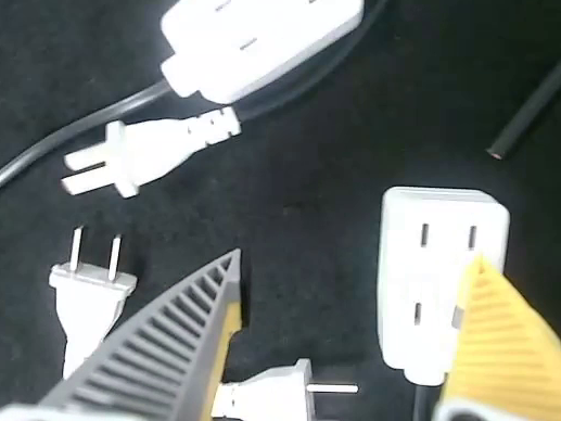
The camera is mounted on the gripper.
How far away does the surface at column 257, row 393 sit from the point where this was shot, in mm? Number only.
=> 154
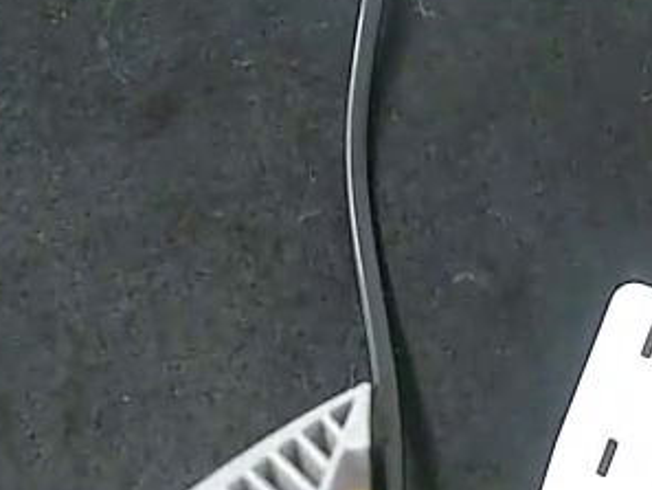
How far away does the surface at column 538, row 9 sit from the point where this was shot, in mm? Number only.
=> 210
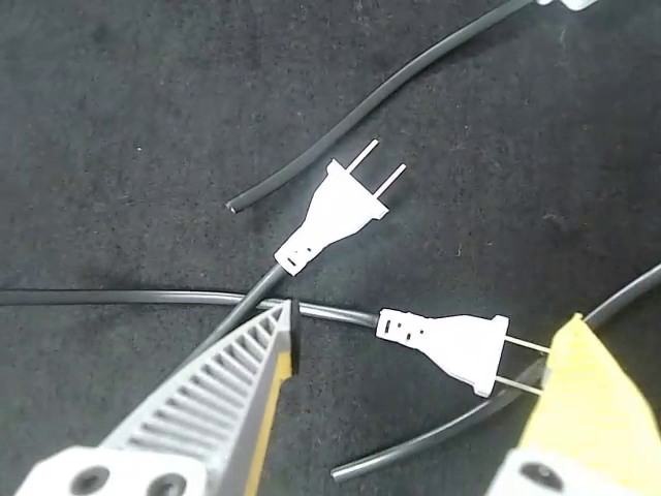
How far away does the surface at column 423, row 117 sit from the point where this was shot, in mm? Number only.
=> 161
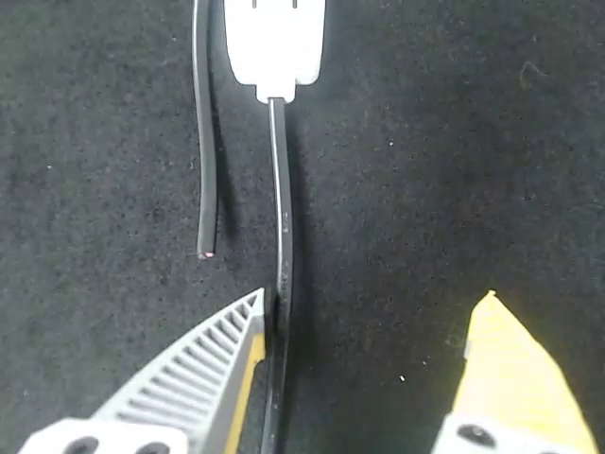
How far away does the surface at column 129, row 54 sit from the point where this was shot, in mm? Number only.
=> 136
